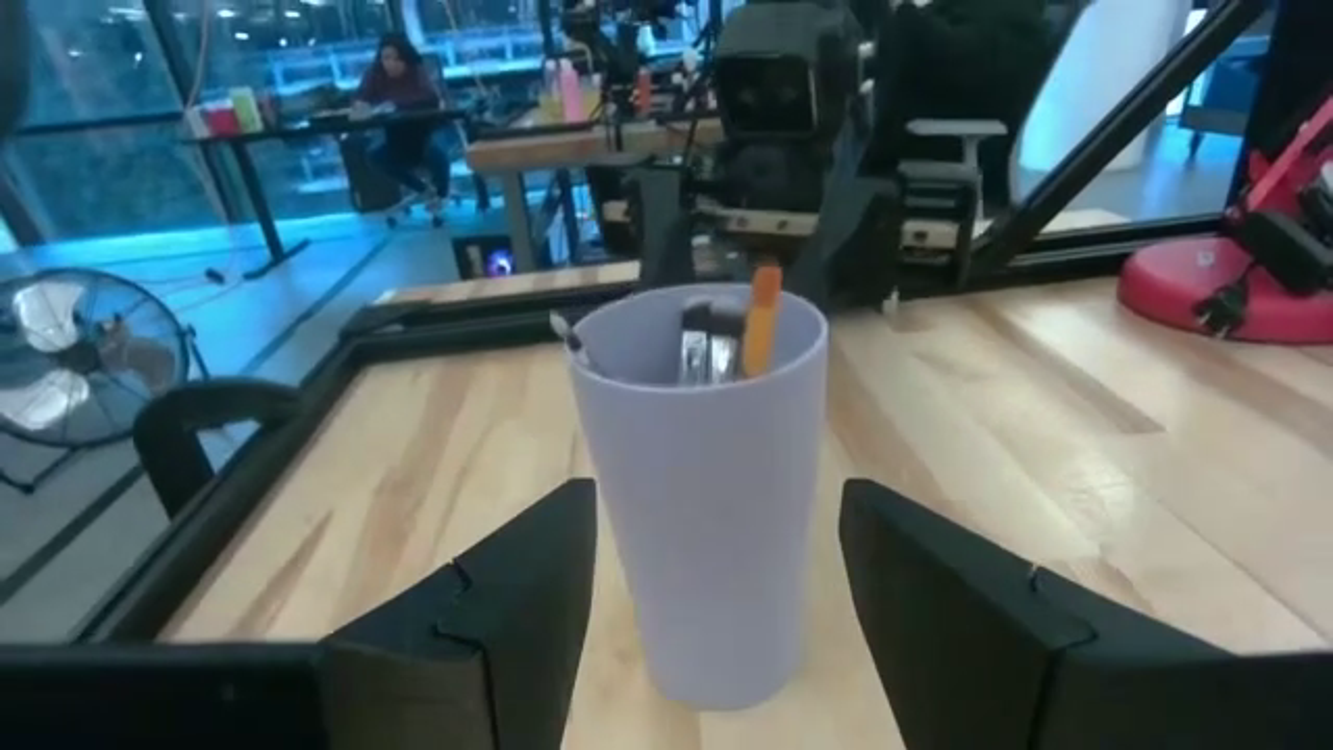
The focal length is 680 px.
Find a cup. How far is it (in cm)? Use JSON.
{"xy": [698, 484], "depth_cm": 18.3}
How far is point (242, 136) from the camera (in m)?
3.764
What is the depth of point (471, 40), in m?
3.900
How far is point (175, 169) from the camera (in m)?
4.096
